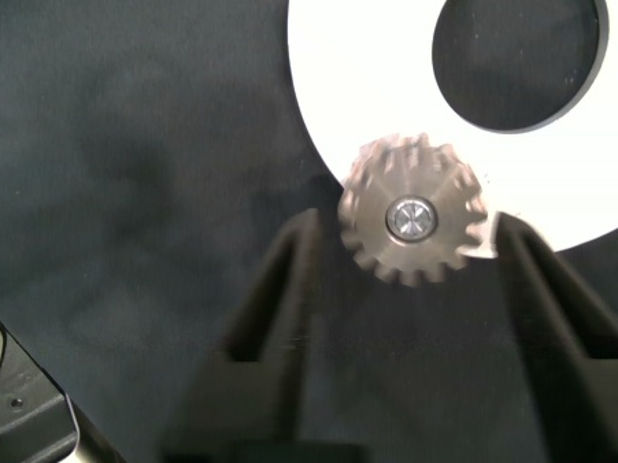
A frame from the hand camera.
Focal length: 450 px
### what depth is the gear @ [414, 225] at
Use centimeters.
About 12.1 cm from the camera.

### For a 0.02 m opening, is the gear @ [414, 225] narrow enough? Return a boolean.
False

